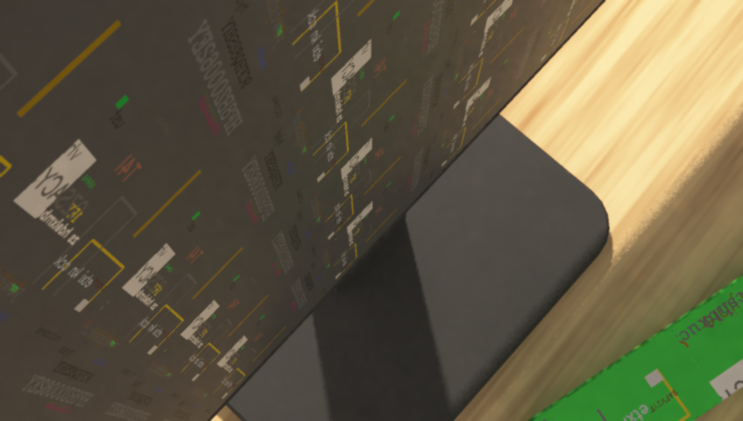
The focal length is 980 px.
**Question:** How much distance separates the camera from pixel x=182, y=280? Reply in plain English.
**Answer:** I'd estimate 260 mm.

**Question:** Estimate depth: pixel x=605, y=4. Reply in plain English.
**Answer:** 583 mm, roughly.

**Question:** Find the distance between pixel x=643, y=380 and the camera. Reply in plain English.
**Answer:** Its depth is about 485 mm.

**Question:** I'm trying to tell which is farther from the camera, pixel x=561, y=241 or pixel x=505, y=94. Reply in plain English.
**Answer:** Pixel x=561, y=241 lies farther out.

